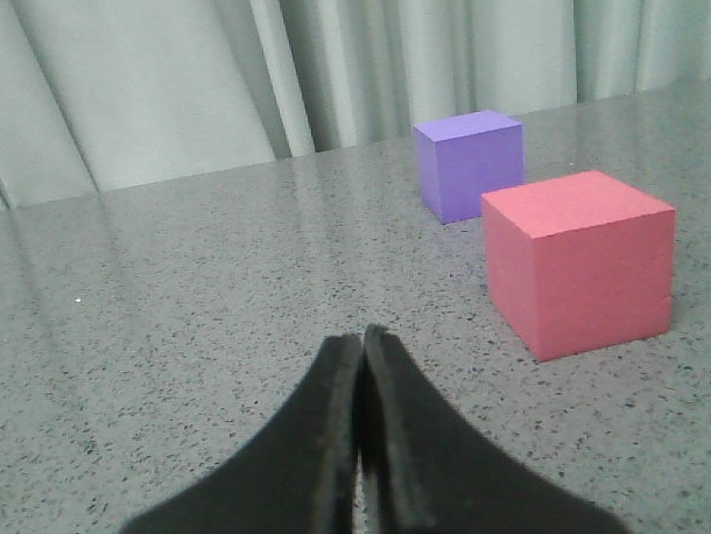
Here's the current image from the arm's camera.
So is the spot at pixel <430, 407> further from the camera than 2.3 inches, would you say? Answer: yes
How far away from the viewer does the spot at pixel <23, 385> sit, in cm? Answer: 29.7
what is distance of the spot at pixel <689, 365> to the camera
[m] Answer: 0.228
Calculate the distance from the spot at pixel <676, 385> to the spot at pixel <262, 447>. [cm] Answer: 19.9
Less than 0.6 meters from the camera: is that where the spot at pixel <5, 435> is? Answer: yes
